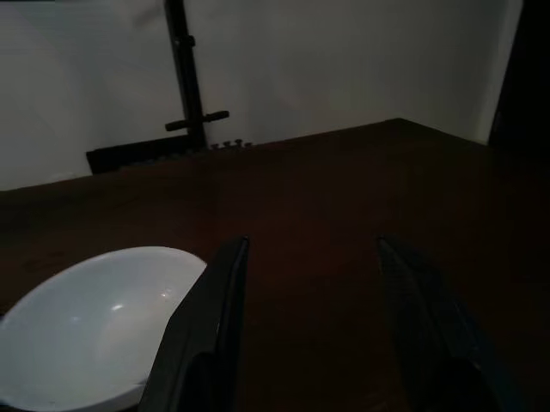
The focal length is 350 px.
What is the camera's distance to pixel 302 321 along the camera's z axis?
25.3 centimetres

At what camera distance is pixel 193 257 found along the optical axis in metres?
0.273

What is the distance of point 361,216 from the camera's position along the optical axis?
15.20 inches

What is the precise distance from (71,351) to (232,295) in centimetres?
22.5

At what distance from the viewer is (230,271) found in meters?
0.084

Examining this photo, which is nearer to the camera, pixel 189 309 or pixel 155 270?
pixel 189 309

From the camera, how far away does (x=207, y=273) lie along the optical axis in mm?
84

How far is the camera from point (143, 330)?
25.6 cm

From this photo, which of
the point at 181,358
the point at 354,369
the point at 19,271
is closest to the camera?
the point at 181,358

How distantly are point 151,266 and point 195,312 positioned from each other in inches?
9.02

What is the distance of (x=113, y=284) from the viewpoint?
0.922 ft

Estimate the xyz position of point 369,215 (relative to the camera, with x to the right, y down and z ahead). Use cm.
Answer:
(10.9, 1.4, 38.9)

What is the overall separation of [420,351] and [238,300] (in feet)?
0.138

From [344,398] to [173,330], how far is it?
16.5 cm

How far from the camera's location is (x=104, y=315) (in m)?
0.268

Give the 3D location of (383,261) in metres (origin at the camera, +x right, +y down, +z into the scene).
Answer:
(0.033, 0.017, 0.102)

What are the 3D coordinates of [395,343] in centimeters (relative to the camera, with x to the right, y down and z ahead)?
(3.2, 3.7, 8.9)

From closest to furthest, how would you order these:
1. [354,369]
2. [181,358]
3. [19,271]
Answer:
[181,358], [354,369], [19,271]

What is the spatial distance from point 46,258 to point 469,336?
39.8 centimetres

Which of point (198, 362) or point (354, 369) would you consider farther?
point (354, 369)

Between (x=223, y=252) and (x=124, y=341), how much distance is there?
0.205m

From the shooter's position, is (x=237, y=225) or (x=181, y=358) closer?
(x=181, y=358)

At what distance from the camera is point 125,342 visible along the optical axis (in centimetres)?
25.1
